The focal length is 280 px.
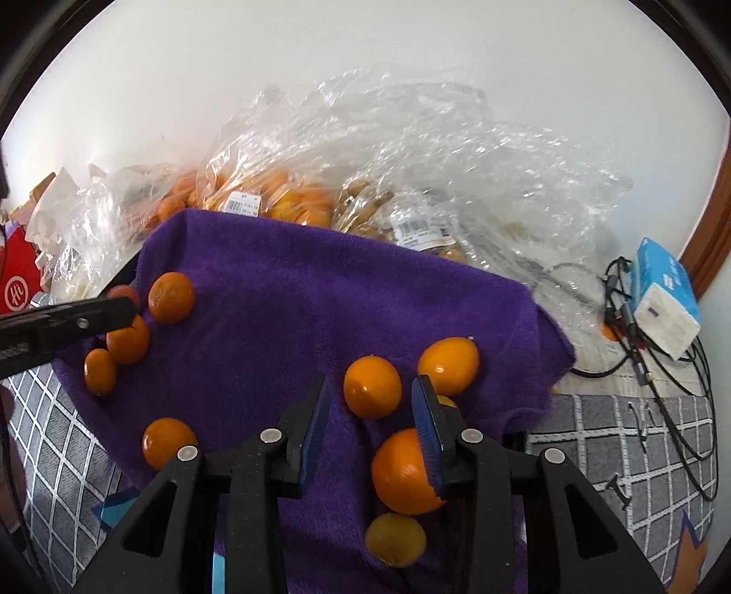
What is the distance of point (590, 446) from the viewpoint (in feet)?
0.417

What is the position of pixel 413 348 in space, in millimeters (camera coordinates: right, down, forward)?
(27, 24, 176)

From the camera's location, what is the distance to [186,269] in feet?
0.719

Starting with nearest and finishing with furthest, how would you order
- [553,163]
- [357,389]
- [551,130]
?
1. [357,389]
2. [553,163]
3. [551,130]

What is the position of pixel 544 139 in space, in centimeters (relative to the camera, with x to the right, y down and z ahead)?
(14.7, -14.5, 17.1)

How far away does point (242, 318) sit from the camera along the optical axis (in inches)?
7.35

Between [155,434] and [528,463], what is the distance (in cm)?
16.0

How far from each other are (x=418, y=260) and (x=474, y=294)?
0.045m

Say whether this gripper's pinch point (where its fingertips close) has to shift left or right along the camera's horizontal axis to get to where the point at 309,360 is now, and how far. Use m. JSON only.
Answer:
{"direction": "left", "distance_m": 0.039}

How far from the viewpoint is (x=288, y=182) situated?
0.824ft

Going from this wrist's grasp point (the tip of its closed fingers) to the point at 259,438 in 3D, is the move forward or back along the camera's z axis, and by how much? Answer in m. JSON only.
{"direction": "back", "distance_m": 0.056}

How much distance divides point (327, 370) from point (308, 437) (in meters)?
0.087

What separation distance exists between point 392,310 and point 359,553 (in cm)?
15.2

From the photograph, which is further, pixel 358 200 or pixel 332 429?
pixel 358 200

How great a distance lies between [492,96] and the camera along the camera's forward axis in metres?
0.208

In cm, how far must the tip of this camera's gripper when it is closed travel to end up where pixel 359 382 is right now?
0.9

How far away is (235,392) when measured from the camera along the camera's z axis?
0.152 m

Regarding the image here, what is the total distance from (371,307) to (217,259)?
14.9 cm

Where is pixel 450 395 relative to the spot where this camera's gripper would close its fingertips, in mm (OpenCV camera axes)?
(42, 9, 15)

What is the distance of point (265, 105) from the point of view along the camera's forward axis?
0.666 feet

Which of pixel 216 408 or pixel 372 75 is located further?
pixel 372 75

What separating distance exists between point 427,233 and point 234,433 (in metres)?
0.191

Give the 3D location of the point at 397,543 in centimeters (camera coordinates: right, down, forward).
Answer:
(1.1, 9.7, 8.8)

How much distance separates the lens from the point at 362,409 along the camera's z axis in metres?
0.133

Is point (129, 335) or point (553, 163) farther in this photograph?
point (553, 163)

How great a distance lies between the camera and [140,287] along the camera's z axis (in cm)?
18.7

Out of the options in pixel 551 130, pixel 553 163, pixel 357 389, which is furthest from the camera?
pixel 551 130
